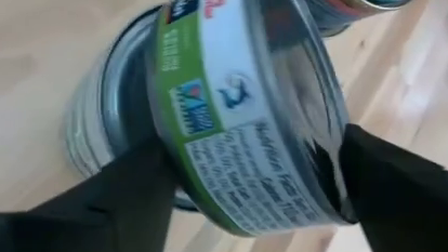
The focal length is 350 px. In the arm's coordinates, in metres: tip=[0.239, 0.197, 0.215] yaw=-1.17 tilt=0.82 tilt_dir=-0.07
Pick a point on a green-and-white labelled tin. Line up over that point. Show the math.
Green-and-white labelled tin: pixel (245, 134)
Where the gripper would land: (258, 144)
Gap right in the image: about -0.018 m
Gap up in the image: about -0.004 m
Image right, in the arm's axes = (cos(yaw), sin(yaw)) = (cos(-1.17), sin(-1.17)) = (0.390, -0.921)
Image up, in the arm's axes = (-sin(yaw), cos(yaw)) = (0.921, 0.390)
Move = gap right * image right + gap up * image up = -0.018 * (0.390, -0.921) + (-0.004) * (0.921, 0.390) = (-0.011, 0.015) m
New position = tip + move = (0.239, 0.197) + (-0.011, 0.015) = (0.228, 0.212) m
Distance to move = sqrt((-0.011)^2 + 0.015^2) = 0.019 m
Already lined up (within 0.02 m)? 0.019 < 0.02, so yes
